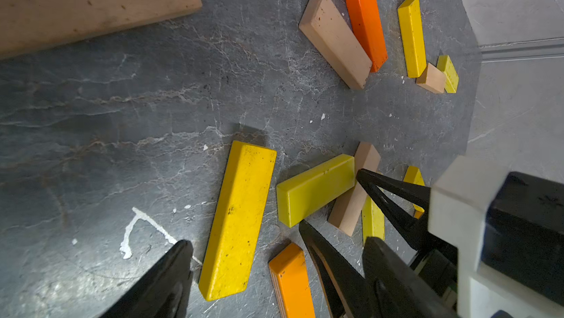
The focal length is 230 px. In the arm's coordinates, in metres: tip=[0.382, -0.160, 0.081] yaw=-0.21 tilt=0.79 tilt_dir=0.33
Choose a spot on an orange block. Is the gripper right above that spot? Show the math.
Orange block: pixel (292, 292)
Spot straight below the gripper: (219, 211)
Error right in the image: about 0.062 m
Error up in the image: about -0.083 m
Image right, in the arm's axes = (cos(yaw), sin(yaw)) = (cos(-0.21), sin(-0.21)) = (0.978, -0.208)
Image up, in the arm's axes = (-sin(yaw), cos(yaw)) = (0.208, 0.978)
Move = error right * image right + error up * image up = 0.062 * (0.978, -0.208) + (-0.083) * (0.208, 0.978) = (0.043, -0.094) m
Target = tip + move = (0.382, -0.160) + (0.043, -0.094) = (0.425, -0.254) m
Length of the move = sqrt(0.043^2 + (-0.094)^2) = 0.103 m
Lined up (within 0.02 m)? 0.103 >= 0.02, so no
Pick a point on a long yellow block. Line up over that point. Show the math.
Long yellow block: pixel (237, 221)
Spot straight below the gripper: (219, 211)
Error right in the image: about 0.011 m
Error up in the image: about -0.008 m
Image right, in the arm's axes = (cos(yaw), sin(yaw)) = (cos(-0.21), sin(-0.21)) = (0.978, -0.208)
Image up, in the arm's axes = (-sin(yaw), cos(yaw)) = (0.208, 0.978)
Move = error right * image right + error up * image up = 0.011 * (0.978, -0.208) + (-0.008) * (0.208, 0.978) = (0.009, -0.010) m
Target = tip + move = (0.382, -0.160) + (0.009, -0.010) = (0.391, -0.170) m
Length of the move = sqrt(0.009^2 + (-0.010)^2) = 0.013 m
Lined up to begin with (within 0.02 m)? 0.013 < 0.02, so yes
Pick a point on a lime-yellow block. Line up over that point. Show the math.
Lime-yellow block: pixel (315, 189)
Spot straight below the gripper: (219, 211)
Error right in the image: about 0.081 m
Error up in the image: about -0.005 m, after correcting for the viewing angle (in raw pixels, the point is above the landing spot)
Image right, in the arm's axes = (cos(yaw), sin(yaw)) = (cos(-0.21), sin(-0.21)) = (0.978, -0.208)
Image up, in the arm's axes = (-sin(yaw), cos(yaw)) = (0.208, 0.978)
Move = error right * image right + error up * image up = 0.081 * (0.978, -0.208) + (-0.005) * (0.208, 0.978) = (0.078, -0.022) m
Target = tip + move = (0.382, -0.160) + (0.078, -0.022) = (0.460, -0.182) m
Length of the move = sqrt(0.078^2 + (-0.022)^2) = 0.081 m
Lined up to begin with (within 0.02 m)? 0.081 >= 0.02, so no
